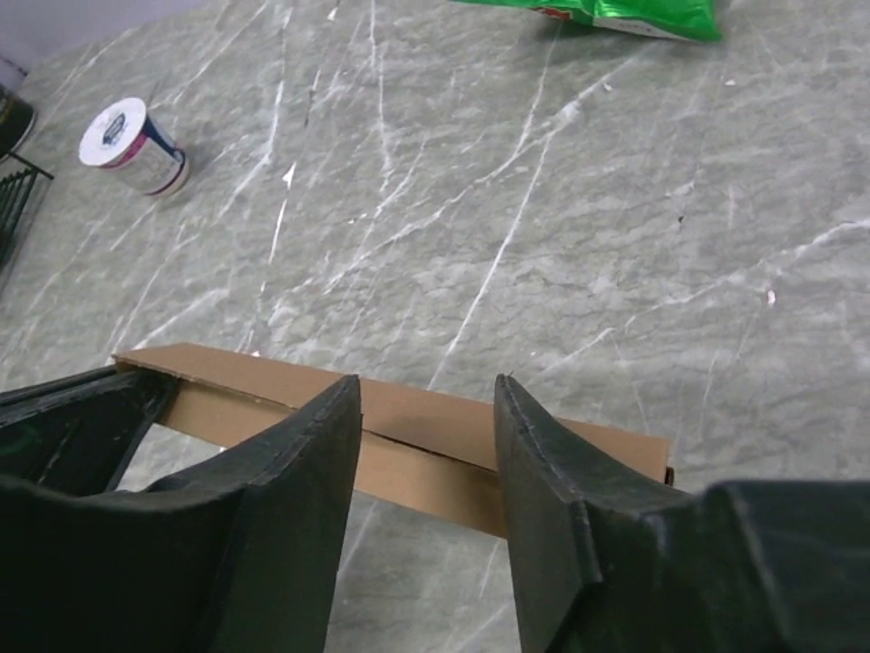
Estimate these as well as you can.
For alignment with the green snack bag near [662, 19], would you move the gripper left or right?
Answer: Right
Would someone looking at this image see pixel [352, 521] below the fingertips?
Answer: Yes
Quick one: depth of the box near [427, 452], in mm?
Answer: 165 millimetres
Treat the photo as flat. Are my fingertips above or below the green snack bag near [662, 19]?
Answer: Below
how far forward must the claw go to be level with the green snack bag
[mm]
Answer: 286 millimetres
